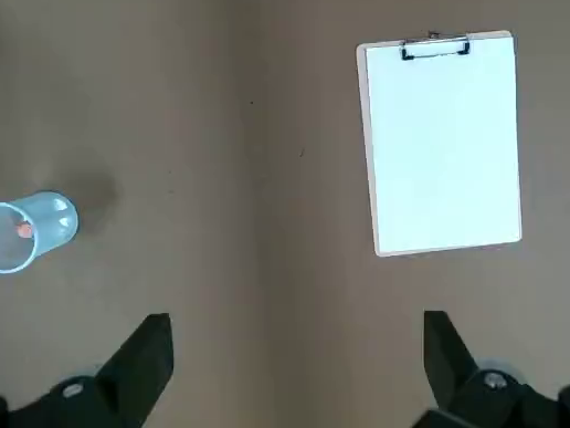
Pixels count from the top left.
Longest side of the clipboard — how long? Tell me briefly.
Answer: Taking its longest dimension, the clipboard measures about 313 mm.
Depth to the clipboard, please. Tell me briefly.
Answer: The camera sees the clipboard at a depth of 603 mm.
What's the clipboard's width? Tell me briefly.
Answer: The clipboard measures 216 mm across.
